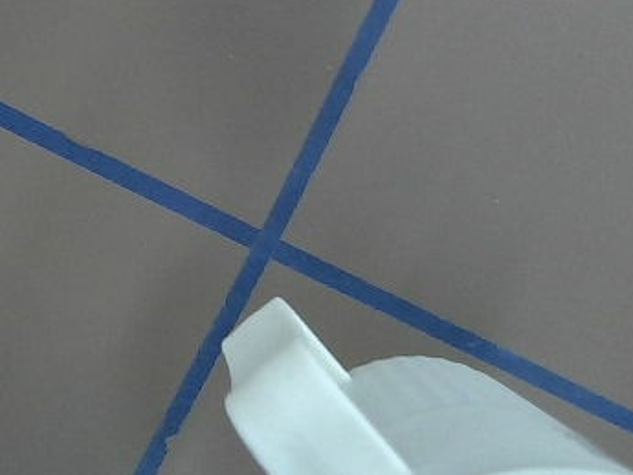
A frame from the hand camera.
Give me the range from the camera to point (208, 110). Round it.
around 37 cm

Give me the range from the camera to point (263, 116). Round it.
around 37 cm

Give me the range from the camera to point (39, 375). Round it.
around 38 cm

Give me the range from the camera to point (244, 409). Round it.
around 16 cm

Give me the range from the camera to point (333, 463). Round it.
around 15 cm

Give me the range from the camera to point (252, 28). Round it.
around 37 cm

